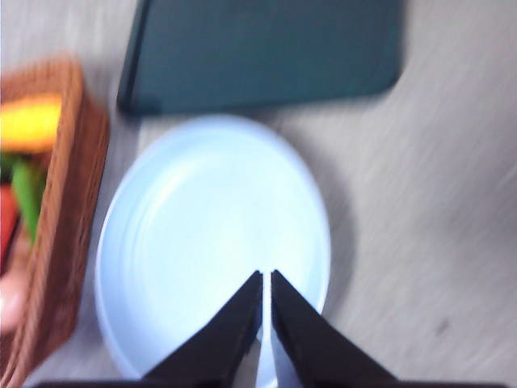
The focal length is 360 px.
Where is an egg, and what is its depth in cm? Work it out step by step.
Pixel: (13, 282)
Edge pixels: (13, 269), (13, 329)
Apparent size = 329 - 269 = 60 px
True size ≈ 5.4 cm
Distance from the camera = focal length × true size / apparent size = 360 × 5.4 / 60 = 32.4 cm
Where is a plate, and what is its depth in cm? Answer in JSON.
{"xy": [220, 202], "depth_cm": 28.2}
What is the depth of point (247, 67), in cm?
28.9
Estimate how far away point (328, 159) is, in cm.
24.5
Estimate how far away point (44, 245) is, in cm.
28.4
